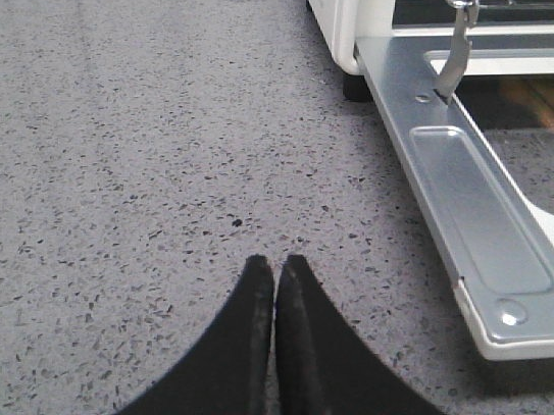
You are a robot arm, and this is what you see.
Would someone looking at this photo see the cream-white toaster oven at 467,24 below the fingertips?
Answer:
No.
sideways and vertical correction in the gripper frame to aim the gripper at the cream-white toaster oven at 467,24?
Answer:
The alignment correction needed for the cream-white toaster oven at 467,24 in the gripper's own frame is 7.0 cm to the right and 5.0 cm up.
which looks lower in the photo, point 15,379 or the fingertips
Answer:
In the photo, point 15,379 appears lower than the fingertips.
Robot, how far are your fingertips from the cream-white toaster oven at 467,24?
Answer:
The cream-white toaster oven at 467,24 sits 12.4 cm from the gripper's fingertips.
